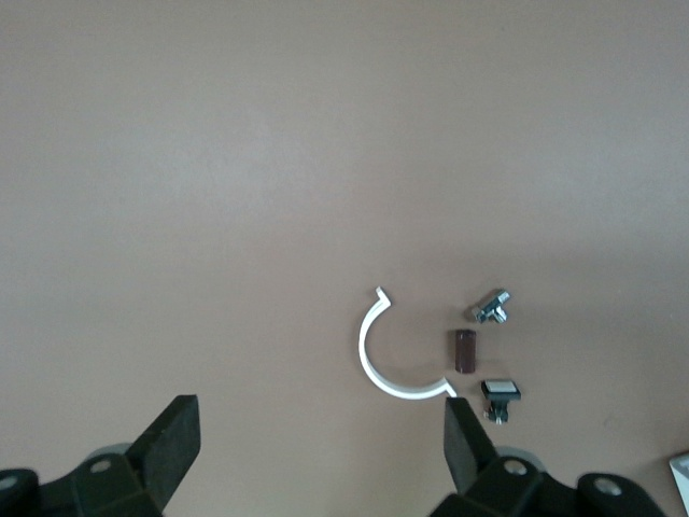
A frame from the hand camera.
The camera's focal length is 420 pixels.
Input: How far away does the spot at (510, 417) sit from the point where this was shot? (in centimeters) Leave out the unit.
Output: 64.9
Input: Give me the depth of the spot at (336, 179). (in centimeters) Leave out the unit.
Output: 61.1
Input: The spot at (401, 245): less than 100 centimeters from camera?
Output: yes
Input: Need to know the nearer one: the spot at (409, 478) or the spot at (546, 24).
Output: spot at (546, 24)
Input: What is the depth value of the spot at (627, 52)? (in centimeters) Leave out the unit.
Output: 57.2
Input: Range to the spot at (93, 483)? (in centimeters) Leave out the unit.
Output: 9.8
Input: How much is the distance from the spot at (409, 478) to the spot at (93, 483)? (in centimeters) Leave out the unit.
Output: 66.3
